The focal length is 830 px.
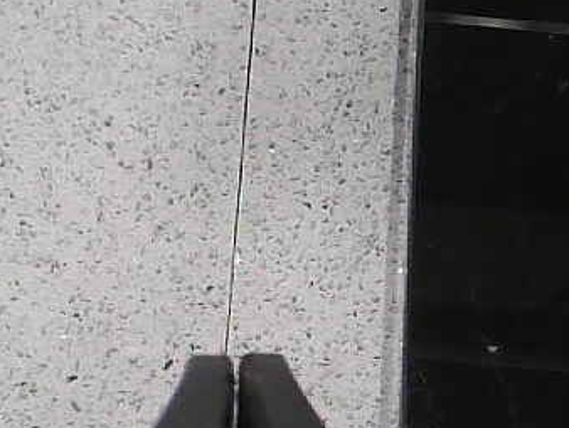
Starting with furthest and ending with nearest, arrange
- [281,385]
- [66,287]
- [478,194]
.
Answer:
[478,194] → [66,287] → [281,385]

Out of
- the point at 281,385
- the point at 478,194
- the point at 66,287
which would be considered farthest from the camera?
the point at 478,194

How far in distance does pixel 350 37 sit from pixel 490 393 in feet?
0.428

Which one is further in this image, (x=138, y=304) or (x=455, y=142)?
(x=455, y=142)

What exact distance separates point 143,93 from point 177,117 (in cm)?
1.4

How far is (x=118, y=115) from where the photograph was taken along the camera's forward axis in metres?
0.284

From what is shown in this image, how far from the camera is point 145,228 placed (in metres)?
0.277

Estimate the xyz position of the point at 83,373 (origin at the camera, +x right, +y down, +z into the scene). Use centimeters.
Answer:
(-6.4, 5.1, 26.5)

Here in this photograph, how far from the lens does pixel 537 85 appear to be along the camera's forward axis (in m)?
0.302

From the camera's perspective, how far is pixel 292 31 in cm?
29.7

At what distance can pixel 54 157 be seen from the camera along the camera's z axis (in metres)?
0.278

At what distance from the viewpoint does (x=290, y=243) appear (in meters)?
0.281

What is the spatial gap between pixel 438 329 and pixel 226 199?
3.25 inches

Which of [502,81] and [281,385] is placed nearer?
[281,385]

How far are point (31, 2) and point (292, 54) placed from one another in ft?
0.307

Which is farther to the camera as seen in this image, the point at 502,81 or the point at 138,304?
the point at 502,81

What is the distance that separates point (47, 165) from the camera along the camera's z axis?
27.8 centimetres

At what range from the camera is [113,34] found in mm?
290

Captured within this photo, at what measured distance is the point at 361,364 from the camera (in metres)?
0.275

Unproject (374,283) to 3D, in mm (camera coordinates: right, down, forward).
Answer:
(30, 23, 281)

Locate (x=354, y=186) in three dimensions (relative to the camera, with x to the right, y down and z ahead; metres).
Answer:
(0.024, -0.010, 0.287)

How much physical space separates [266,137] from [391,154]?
0.043 meters

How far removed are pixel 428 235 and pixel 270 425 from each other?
19.9 cm
